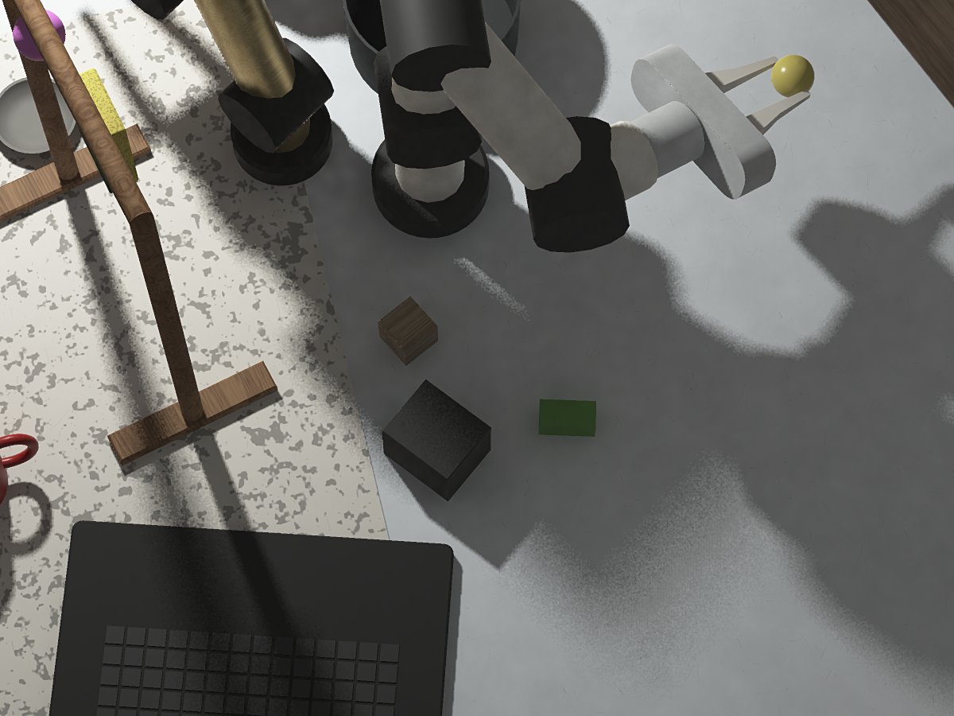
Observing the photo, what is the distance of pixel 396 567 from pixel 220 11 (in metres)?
0.522

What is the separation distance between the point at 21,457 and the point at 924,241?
870 millimetres

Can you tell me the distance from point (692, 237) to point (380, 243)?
0.970 ft

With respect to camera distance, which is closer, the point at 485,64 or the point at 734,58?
the point at 485,64

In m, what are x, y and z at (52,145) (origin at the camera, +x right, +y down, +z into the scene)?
(-0.394, -0.197, 2.751)

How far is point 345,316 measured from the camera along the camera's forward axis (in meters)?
2.785

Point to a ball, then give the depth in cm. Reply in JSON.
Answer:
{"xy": [792, 75], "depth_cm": 270.4}

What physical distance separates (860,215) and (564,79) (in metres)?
0.315

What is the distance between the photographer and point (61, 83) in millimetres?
2363

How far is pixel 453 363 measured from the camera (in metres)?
2.767

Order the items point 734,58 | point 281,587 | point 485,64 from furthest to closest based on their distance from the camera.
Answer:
point 734,58 → point 281,587 → point 485,64

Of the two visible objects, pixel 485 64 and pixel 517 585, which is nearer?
pixel 485 64

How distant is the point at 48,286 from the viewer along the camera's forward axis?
2.794 m

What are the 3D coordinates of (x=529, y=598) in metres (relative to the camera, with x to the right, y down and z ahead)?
(0.047, 0.218, 2.685)

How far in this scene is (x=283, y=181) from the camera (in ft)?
9.247

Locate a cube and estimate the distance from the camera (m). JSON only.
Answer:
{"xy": [408, 331], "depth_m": 2.737}

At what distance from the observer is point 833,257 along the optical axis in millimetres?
2805

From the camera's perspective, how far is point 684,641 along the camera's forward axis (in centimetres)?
267.1

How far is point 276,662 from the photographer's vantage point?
2649 millimetres
